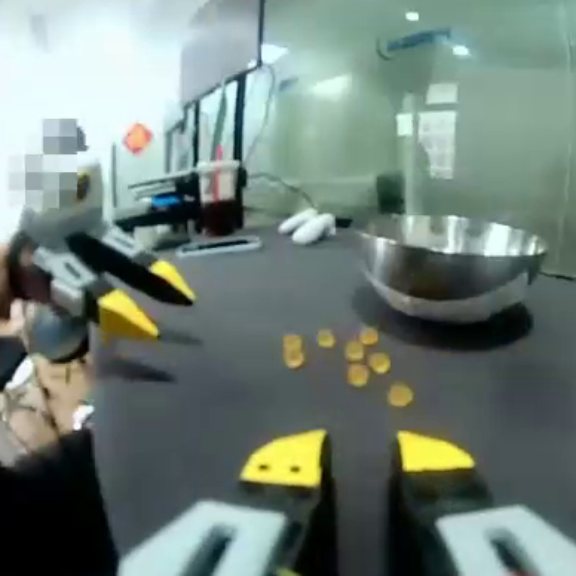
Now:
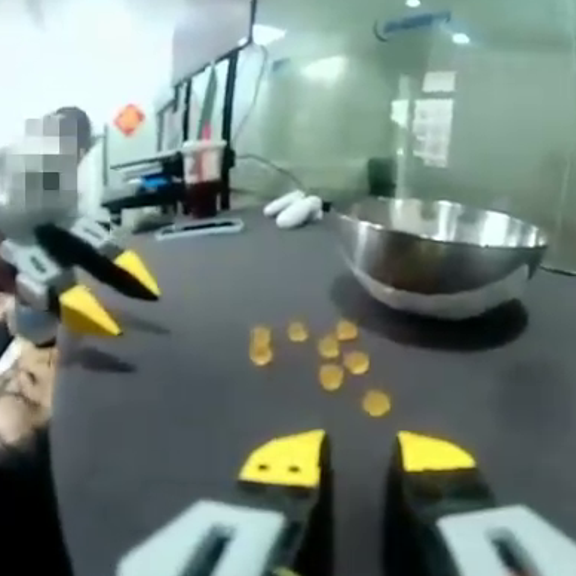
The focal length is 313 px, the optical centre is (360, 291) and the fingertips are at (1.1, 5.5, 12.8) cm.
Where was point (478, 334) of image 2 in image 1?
[486, 336]
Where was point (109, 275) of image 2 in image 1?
[143, 282]
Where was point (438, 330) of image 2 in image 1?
[451, 333]
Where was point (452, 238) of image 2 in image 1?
[459, 250]
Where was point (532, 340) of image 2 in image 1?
[536, 341]
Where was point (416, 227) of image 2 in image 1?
[427, 242]
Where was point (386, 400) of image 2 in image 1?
[409, 392]
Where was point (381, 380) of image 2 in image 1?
[402, 378]
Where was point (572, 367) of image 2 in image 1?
[573, 363]
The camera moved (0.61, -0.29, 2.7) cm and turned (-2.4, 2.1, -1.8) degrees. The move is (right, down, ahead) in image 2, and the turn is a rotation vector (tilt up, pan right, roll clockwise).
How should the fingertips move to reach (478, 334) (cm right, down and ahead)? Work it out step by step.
In image 1: (486, 336)
Lens distortion: small
With the camera's turn undone = (486, 336) rotated by (2.4, -2.1, 1.8) degrees = (471, 326)
Shift in y = 326 - 334 = -8 px, too small to triangulate
Depth by eye ≈ 26.2 cm
Right of the camera ≈ 10.5 cm
Down from the camera ≈ 3.9 cm
From the fingertips = (right, down, depth) - fingertips = (10.5, 3.9, 26.2) - (1.1, 5.5, 12.8) = (9.4, -1.6, 13.4) cm
Is that point where the fingertips would close? no
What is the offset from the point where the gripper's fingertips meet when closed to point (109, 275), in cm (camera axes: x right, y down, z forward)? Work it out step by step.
In image 1: (143, 282)
Lens distortion: too large to triangulate
Depth by eye ≈ 18.8 cm
Right of the camera ≈ -19.9 cm
Down from the camera ≈ -1.2 cm
From the fingertips = (right, down, depth) - fingertips = (-19.9, -1.2, 18.8) - (1.1, 5.5, 12.8) = (-21.0, -6.7, 6.0) cm
Is that point where the fingertips would close? no
